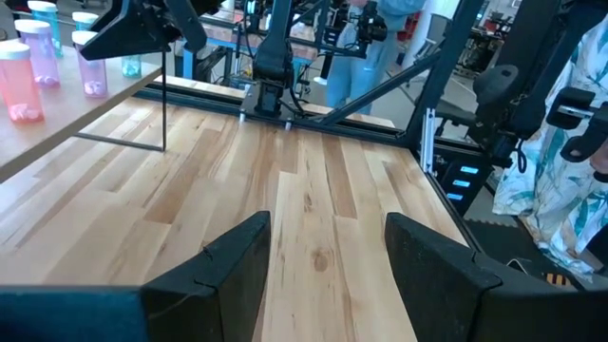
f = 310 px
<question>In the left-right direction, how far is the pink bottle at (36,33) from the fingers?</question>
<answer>Looks like 282 millimetres to the left.</answer>
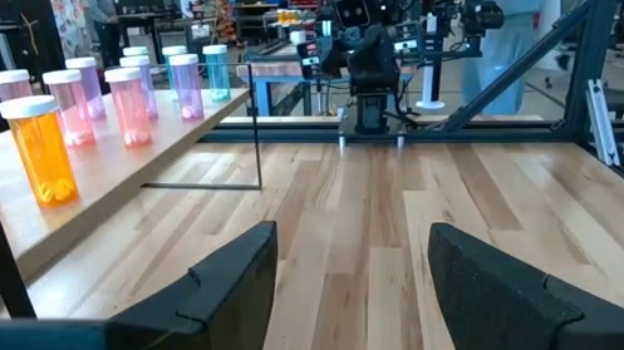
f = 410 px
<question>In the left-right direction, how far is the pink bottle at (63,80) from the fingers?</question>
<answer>Looks like 225 millimetres to the left.</answer>
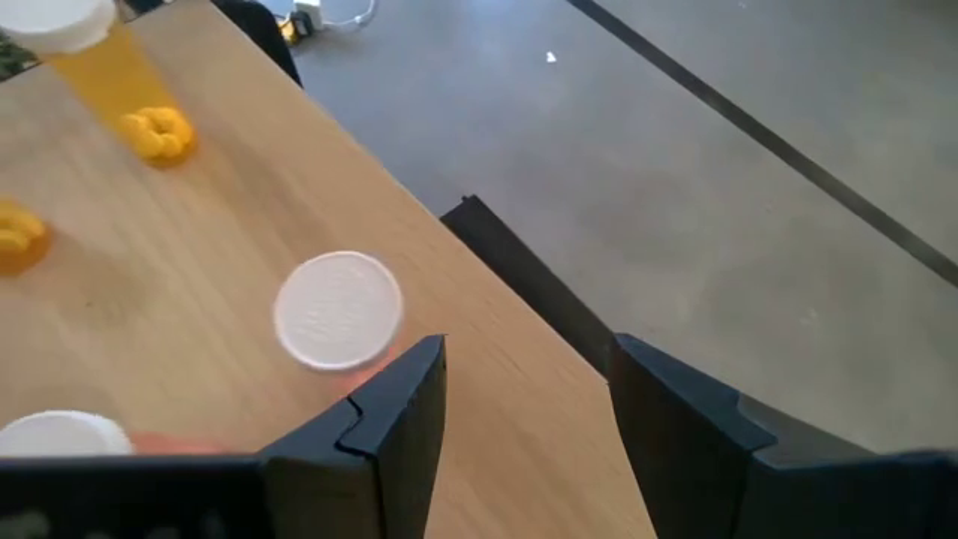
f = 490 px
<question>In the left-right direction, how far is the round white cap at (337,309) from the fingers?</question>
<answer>Looks like 42 millimetres to the left.</answer>
